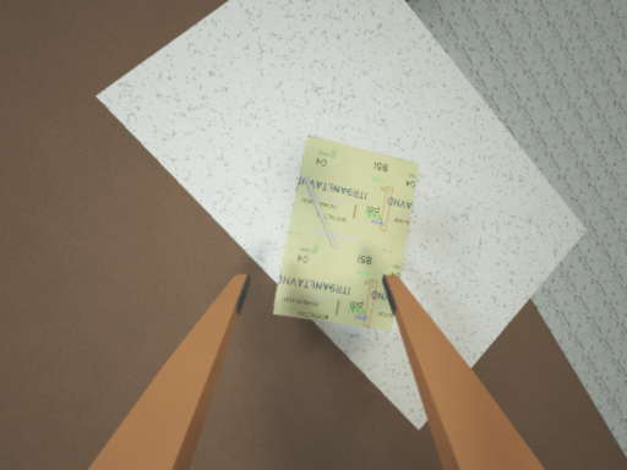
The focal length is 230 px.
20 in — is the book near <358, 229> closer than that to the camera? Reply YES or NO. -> YES
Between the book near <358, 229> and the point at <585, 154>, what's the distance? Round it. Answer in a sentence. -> The segment joining the book near <358, 229> and the point at <585, 154> has a length of 82 in.
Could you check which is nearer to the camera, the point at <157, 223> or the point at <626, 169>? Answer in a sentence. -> For the point at <157, 223> versus the point at <626, 169>, closer to the camera is the point at <157, 223>.
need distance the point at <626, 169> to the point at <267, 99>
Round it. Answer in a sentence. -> Taking depth into account, the point at <626, 169> and the point at <267, 99> are 94 in apart.
